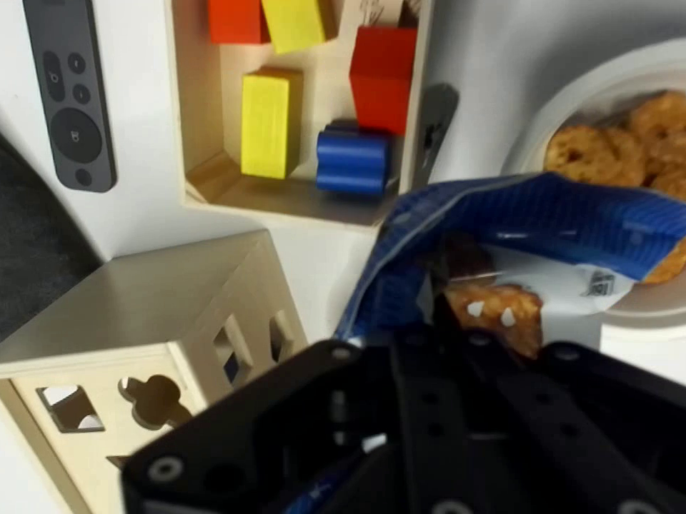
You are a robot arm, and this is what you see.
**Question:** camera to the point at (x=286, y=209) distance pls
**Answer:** 30.9 cm.

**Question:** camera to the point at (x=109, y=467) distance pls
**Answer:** 32.0 cm.

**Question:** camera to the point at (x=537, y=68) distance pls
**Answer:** 30.5 cm.

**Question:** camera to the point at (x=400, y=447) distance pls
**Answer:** 8.6 cm.

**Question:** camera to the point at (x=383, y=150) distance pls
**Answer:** 30.2 cm.

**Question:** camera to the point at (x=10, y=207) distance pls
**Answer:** 38.1 cm.

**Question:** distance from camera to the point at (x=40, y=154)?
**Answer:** 38.5 cm.

